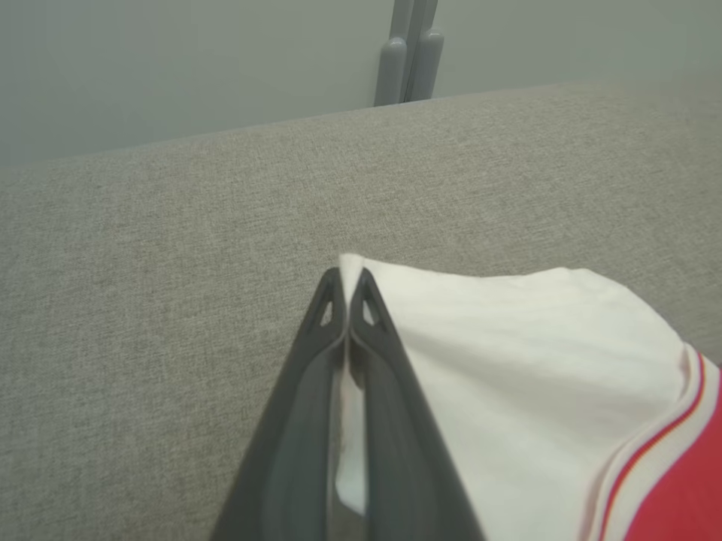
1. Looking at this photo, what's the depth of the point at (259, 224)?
0.174 m
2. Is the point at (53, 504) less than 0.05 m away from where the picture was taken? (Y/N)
N
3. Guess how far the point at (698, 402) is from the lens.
0.142 m
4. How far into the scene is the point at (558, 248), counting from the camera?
0.179 m
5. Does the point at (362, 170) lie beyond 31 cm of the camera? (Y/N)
N
